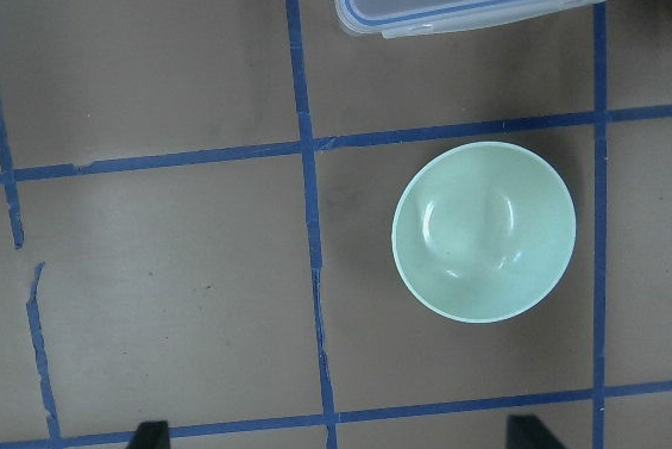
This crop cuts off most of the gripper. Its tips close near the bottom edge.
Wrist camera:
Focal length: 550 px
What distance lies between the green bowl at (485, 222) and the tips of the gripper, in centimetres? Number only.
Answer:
33.8
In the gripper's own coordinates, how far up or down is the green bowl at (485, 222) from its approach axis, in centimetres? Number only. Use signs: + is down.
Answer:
-3.2
